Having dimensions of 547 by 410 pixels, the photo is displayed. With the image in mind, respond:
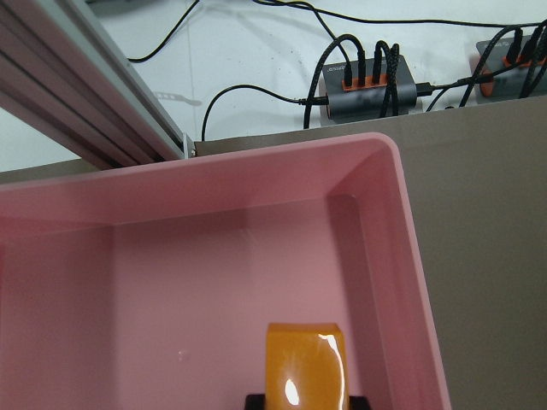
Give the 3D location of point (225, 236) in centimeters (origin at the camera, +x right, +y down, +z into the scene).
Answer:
(-4.1, 2.7, 32.4)

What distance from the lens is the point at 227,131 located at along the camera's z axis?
1.524 ft

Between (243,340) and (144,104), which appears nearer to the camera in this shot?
(144,104)

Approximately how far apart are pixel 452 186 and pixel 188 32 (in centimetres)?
37.4

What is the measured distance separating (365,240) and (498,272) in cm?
10.4

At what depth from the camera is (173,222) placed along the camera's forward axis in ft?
1.087

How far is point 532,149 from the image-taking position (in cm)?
32.3

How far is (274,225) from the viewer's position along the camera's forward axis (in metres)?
0.323

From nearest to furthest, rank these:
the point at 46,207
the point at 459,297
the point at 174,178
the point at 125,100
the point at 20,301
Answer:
the point at 125,100 < the point at 174,178 < the point at 46,207 < the point at 459,297 < the point at 20,301

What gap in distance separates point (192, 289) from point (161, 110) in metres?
0.141

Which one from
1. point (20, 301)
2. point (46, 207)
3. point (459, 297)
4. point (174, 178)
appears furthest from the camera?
point (20, 301)

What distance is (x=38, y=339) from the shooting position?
0.317 meters

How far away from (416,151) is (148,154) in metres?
0.215

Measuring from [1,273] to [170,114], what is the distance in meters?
0.245

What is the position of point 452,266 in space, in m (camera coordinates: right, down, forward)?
(0.138, 0.049, 0.307)

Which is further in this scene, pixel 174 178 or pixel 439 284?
pixel 439 284

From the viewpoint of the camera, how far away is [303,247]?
0.317m

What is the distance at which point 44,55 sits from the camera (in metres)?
0.170

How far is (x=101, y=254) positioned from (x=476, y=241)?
303 mm

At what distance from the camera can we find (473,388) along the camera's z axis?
0.939 feet

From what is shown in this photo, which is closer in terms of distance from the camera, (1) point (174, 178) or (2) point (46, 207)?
(1) point (174, 178)

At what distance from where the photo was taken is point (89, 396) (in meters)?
0.304

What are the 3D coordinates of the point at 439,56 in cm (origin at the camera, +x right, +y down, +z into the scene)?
(19.5, -17.4, 46.6)
